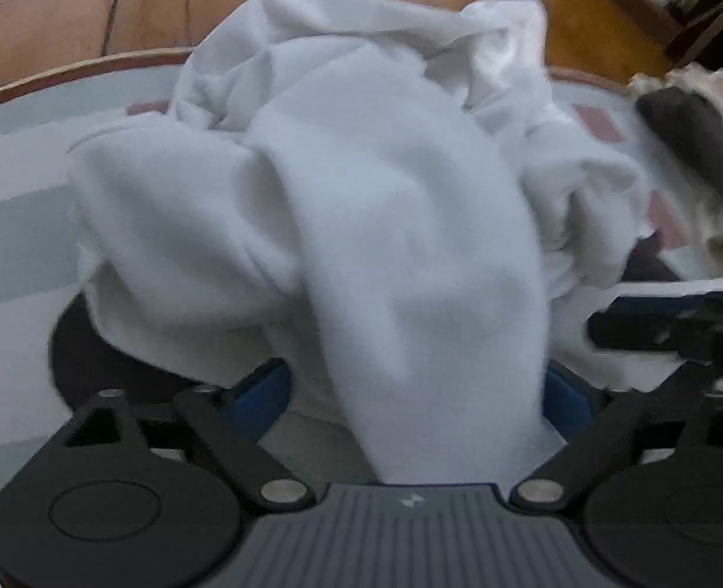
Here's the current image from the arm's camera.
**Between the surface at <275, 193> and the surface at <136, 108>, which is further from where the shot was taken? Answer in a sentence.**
Between the surface at <136, 108> and the surface at <275, 193>, the one lying at greater depth is the surface at <136, 108>.

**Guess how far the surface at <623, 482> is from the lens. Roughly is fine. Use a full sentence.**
The camera's distance to the surface at <623, 482> comes out to 58 mm.

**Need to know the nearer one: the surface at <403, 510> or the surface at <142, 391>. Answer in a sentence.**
Out of the surface at <403, 510> and the surface at <142, 391>, closest to the camera is the surface at <403, 510>.

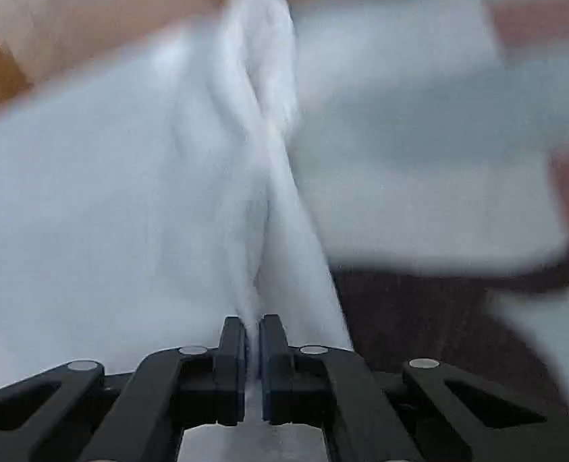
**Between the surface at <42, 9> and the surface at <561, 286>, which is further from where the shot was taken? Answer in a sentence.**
Between the surface at <561, 286> and the surface at <42, 9>, the one lying at greater depth is the surface at <42, 9>.

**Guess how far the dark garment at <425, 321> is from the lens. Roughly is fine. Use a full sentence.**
The camera's distance to the dark garment at <425, 321> comes out to 190 mm.

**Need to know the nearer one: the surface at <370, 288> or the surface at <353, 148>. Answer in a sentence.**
Out of the surface at <370, 288> and the surface at <353, 148>, closest to the camera is the surface at <370, 288>.

